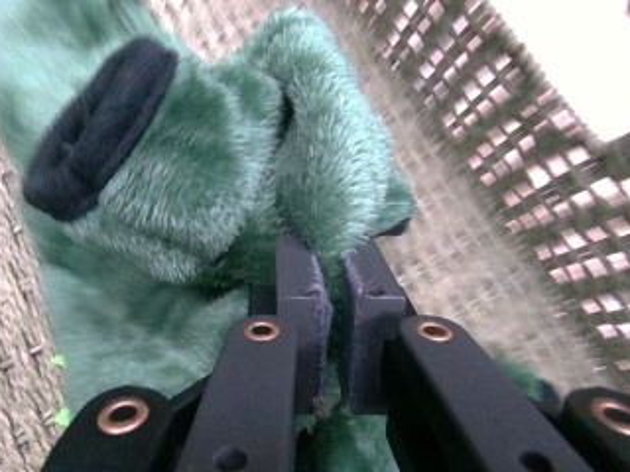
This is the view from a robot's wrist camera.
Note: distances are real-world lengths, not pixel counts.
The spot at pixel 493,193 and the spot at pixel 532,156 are 33 mm apart.
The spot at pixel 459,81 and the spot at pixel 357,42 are 65 mm apart.
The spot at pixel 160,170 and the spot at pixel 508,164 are 149 mm apart.
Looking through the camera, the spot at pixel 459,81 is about 186 mm away.
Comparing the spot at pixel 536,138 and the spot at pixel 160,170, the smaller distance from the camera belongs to the spot at pixel 160,170.
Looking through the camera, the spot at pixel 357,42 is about 223 mm away.
